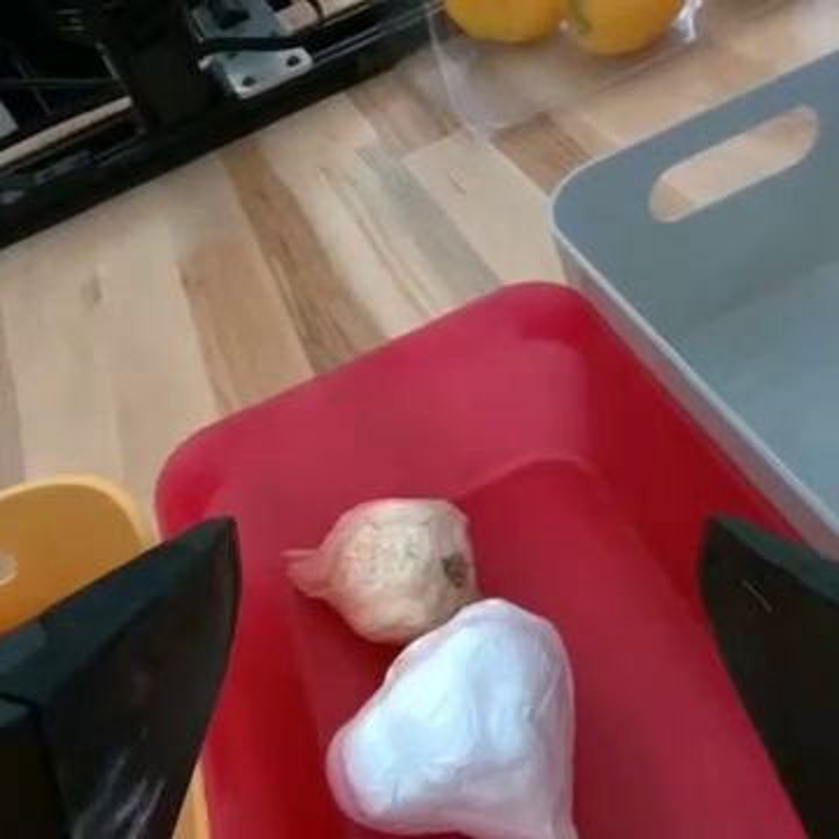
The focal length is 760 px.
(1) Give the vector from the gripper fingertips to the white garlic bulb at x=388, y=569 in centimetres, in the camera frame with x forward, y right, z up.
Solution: (8.9, -1.4, -1.9)
